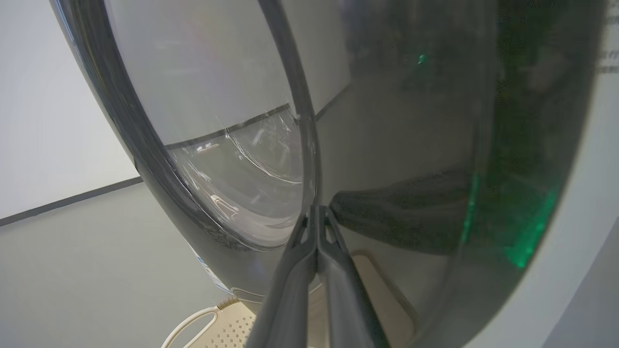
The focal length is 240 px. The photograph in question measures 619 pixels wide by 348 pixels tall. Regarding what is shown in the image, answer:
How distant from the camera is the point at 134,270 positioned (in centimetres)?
69.1

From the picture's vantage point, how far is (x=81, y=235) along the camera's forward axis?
909 mm

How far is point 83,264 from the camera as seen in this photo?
0.750 meters

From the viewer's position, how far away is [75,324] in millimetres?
551

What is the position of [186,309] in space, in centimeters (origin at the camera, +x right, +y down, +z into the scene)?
(-28.8, 32.1, 54.7)

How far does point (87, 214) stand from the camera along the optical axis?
3.443ft

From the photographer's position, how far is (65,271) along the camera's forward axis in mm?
736

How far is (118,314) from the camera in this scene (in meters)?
0.562

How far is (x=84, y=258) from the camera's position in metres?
0.779

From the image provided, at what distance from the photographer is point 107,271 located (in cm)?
70.4
